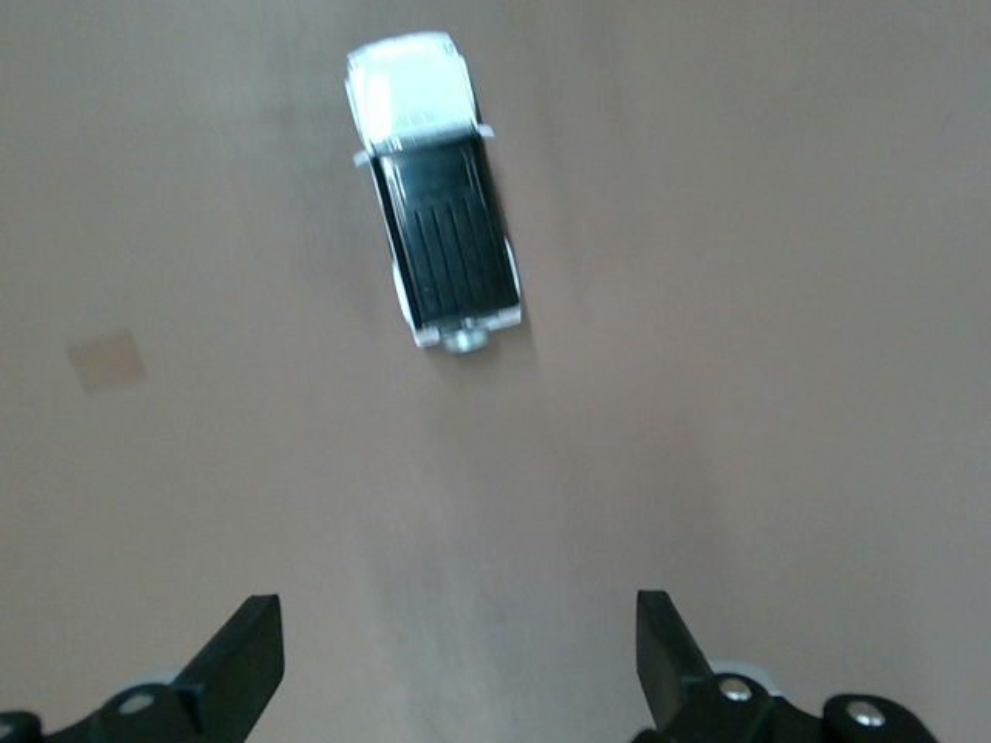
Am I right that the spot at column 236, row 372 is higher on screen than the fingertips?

Yes.

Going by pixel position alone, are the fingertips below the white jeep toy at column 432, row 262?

Yes.

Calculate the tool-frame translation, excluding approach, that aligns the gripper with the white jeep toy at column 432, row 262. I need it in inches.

You'd move 0.7 inches to the left and 4.0 inches up.

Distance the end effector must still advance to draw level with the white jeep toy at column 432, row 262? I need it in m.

Looks like 0.095 metres.

